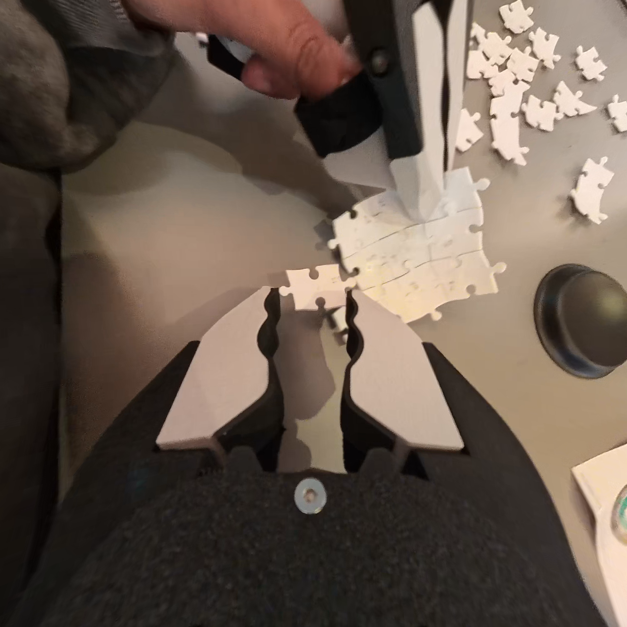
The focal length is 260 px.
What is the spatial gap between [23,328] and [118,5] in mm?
138

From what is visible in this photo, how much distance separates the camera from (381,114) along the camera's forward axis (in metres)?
0.104

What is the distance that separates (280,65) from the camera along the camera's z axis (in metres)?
0.106

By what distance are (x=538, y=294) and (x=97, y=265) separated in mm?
300

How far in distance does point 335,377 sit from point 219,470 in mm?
107

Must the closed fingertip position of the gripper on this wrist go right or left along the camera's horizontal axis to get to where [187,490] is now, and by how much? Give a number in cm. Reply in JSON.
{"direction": "left", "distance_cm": 2.3}

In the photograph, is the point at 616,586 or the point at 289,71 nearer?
the point at 289,71

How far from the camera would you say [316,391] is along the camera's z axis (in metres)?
0.162

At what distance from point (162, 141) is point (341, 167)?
11.5 centimetres

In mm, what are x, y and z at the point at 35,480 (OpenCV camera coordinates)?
(-123, 74, 116)

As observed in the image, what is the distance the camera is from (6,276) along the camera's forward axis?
0.111m

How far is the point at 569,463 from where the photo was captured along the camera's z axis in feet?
0.624

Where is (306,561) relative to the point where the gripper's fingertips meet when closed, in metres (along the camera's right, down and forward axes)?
(0.000, 0.049, -0.101)

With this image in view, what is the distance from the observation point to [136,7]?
0.341 feet

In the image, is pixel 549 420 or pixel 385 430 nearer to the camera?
pixel 385 430

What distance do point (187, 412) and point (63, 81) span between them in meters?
0.153

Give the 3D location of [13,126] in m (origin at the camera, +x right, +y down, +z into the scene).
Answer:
(-0.128, -0.080, 0.113)

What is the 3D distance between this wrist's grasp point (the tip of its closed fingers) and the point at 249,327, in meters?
0.053

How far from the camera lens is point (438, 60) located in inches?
3.98

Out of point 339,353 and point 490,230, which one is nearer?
point 339,353

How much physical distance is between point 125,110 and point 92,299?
4.46 inches

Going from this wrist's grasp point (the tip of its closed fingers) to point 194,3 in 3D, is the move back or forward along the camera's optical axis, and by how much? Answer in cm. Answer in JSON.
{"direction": "back", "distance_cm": 4.7}

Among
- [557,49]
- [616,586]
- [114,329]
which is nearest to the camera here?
[114,329]

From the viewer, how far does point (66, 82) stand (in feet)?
0.378

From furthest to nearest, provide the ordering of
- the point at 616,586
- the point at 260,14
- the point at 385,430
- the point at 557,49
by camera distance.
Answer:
the point at 557,49 > the point at 616,586 > the point at 260,14 > the point at 385,430

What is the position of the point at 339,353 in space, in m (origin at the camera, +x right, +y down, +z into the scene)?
(0.016, 0.026, 0.168)

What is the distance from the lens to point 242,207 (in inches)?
6.63
